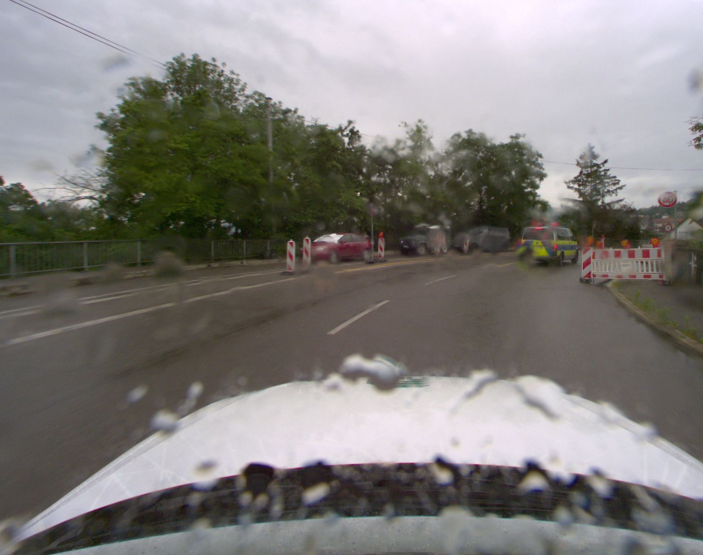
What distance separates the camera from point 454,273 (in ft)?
47.8

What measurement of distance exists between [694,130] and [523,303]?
16.9 metres

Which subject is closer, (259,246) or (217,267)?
(217,267)

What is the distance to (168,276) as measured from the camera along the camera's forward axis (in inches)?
524

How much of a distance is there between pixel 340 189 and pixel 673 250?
18210mm

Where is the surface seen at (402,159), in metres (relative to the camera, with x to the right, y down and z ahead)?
(4.02, -9.08, 28.48)

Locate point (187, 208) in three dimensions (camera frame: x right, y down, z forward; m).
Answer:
(-6.50, -2.80, 15.79)

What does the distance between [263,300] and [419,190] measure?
69.1ft

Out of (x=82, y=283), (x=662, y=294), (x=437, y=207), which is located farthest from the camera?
(x=437, y=207)

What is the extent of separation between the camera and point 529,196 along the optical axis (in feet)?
115

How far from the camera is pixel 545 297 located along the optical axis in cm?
906

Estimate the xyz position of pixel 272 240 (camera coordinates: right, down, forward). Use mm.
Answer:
(-4315, -2098, 21763)

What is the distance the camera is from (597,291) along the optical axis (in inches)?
386

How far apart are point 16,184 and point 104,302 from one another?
6607 centimetres

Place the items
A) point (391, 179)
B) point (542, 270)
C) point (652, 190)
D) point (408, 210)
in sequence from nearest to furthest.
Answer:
point (652, 190), point (542, 270), point (408, 210), point (391, 179)

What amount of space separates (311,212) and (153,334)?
1657cm

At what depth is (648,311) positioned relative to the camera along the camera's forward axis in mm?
6591

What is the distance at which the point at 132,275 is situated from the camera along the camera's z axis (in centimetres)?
1259

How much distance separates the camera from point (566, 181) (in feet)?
148

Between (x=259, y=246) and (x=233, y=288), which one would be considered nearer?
(x=233, y=288)

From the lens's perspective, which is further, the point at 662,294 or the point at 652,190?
the point at 652,190

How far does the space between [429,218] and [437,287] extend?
982 inches

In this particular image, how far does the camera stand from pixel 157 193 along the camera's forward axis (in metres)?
15.3
